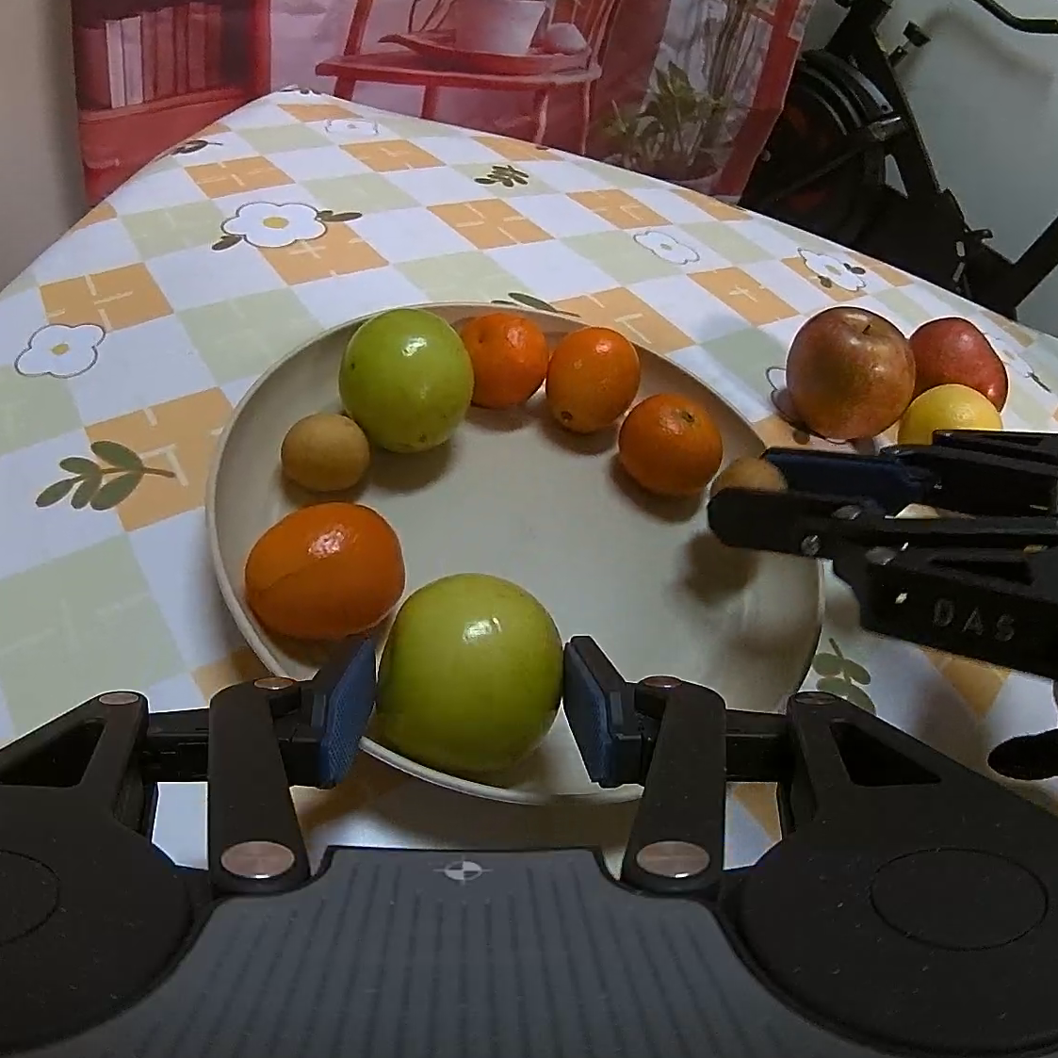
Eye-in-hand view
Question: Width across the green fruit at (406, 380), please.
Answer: 4.5 centimetres

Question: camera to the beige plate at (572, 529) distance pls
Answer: 23.7 centimetres

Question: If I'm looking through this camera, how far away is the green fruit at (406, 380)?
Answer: 21.7 centimetres

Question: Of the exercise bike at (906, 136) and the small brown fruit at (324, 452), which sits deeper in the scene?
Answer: the exercise bike

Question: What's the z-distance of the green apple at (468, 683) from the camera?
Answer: 13.6 centimetres

